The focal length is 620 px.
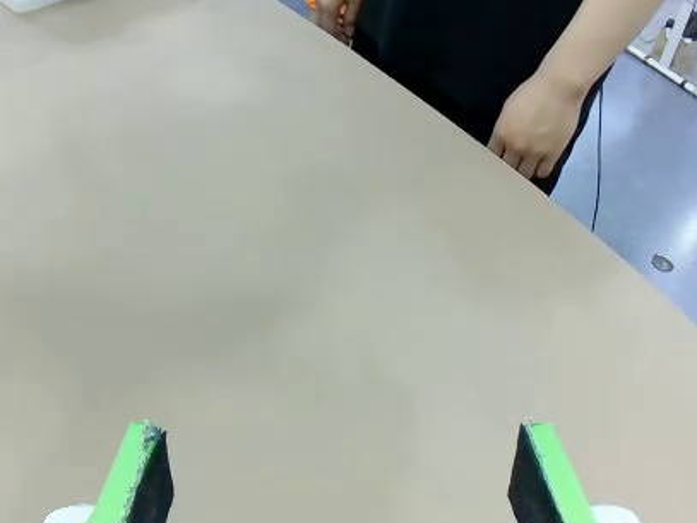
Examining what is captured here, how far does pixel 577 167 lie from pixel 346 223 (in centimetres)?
190.1

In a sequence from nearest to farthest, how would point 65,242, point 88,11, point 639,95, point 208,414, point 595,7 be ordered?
point 208,414
point 65,242
point 595,7
point 88,11
point 639,95

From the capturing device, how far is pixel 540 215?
538mm

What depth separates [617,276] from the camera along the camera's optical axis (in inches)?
19.60

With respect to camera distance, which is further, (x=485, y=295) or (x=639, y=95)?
(x=639, y=95)

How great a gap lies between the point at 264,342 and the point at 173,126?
0.857ft

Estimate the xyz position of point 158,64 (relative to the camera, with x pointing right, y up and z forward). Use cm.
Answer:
(-20.8, 22.0, 63.7)

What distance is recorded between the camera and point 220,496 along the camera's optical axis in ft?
1.10

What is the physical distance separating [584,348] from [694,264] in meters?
1.78

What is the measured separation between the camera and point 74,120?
1.824 ft

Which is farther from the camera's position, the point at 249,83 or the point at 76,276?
the point at 249,83

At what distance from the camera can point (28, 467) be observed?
1.068 feet

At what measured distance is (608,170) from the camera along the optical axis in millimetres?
2193

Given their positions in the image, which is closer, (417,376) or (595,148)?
(417,376)

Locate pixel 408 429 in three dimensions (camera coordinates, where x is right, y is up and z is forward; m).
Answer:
(0.039, -0.106, 0.381)

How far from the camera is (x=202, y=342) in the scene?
406 millimetres

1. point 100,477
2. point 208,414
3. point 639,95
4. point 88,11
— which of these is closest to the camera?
point 100,477

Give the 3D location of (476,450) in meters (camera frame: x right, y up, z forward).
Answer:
(0.083, -0.119, 0.375)

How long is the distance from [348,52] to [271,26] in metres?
0.11

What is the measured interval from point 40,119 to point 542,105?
20.33 inches

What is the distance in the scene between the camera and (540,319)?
455mm

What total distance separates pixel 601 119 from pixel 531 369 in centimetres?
234.5

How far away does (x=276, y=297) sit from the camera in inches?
17.27
